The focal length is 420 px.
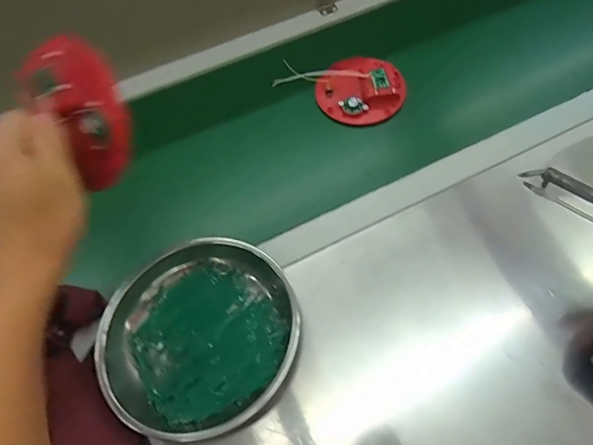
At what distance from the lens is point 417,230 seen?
1.515ft

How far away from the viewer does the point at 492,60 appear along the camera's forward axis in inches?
33.51

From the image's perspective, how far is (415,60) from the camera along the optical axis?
0.917 m

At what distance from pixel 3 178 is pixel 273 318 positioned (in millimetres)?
255

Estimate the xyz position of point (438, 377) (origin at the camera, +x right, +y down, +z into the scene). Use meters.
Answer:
(0.147, 0.161, 0.428)

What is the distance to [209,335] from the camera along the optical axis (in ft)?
1.437

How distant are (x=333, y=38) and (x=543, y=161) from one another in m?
0.548

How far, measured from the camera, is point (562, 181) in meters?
0.379

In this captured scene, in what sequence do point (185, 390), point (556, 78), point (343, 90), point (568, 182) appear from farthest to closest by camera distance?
point (556, 78), point (343, 90), point (185, 390), point (568, 182)

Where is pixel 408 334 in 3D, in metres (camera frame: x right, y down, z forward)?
(0.121, 0.120, 0.445)

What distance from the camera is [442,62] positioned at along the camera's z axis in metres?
0.900

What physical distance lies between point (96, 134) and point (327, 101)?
1.067ft

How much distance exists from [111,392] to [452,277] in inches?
13.78

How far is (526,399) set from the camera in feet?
1.280

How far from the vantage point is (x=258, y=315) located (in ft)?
1.459

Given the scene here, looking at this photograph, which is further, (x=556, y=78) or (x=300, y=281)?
(x=556, y=78)

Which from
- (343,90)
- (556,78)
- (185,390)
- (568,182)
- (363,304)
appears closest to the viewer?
(568,182)

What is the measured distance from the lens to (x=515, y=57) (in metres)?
0.830

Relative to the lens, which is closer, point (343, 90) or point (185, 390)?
point (185, 390)

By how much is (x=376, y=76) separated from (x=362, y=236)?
0.243 m

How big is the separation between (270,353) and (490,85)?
0.775 m

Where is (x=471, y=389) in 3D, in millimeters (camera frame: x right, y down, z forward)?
(177, 169, 412)

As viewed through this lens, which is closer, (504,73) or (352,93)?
(352,93)
